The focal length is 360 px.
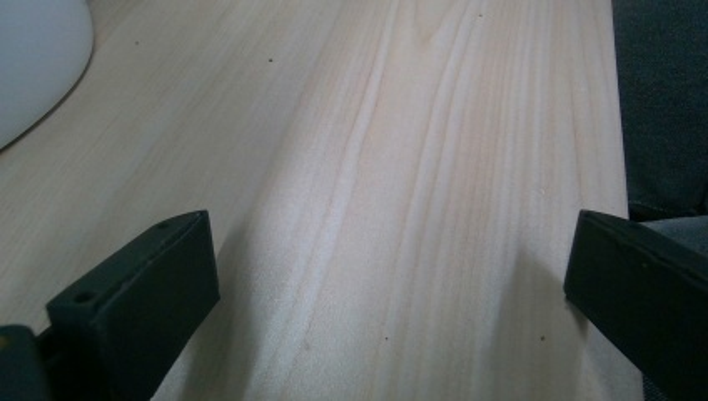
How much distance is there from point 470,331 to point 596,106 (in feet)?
0.30

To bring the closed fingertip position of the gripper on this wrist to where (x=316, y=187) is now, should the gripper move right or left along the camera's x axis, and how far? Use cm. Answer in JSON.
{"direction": "left", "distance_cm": 2.2}

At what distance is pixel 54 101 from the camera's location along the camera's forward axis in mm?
120

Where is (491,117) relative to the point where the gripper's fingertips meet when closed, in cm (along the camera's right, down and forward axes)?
(3.7, -3.5, 1.0)

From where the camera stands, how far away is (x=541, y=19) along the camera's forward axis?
14.6 cm

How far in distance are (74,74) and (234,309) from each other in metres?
0.10

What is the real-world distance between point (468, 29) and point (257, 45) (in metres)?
0.08

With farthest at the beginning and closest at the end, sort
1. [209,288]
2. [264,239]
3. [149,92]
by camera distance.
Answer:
1. [149,92]
2. [264,239]
3. [209,288]

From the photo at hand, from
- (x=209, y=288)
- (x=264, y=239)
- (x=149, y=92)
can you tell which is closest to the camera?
(x=209, y=288)

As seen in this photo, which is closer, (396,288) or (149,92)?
(396,288)

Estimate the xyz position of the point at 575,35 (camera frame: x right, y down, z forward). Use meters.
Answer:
(0.088, -0.065, 0.141)

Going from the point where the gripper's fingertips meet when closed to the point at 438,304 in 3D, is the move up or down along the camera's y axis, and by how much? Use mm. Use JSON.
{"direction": "down", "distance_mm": 21}

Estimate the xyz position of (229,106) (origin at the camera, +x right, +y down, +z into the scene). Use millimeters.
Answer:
(-42, -32, 124)

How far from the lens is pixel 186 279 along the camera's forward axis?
7.0 centimetres

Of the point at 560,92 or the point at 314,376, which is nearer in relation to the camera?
the point at 314,376

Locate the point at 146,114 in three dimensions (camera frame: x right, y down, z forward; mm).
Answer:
(-70, -29, 122)

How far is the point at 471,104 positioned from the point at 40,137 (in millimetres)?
144

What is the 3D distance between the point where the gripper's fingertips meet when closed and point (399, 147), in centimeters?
2.4

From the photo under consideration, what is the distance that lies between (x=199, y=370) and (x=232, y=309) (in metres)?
0.01

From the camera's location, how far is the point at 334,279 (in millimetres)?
97

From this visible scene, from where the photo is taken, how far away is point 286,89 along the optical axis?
0.418 feet

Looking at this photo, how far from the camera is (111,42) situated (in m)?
0.14

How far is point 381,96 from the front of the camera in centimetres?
12.7

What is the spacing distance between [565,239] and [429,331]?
0.05m

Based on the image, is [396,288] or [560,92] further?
[560,92]

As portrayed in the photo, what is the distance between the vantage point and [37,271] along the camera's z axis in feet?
0.32

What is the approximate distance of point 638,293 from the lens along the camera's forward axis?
66mm
